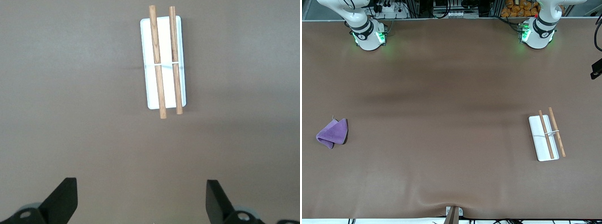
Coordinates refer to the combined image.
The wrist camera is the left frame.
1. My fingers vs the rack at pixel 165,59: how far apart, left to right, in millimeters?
33 mm right, more or less.
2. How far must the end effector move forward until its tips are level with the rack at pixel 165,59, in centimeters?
About 40.7 cm, forward only.
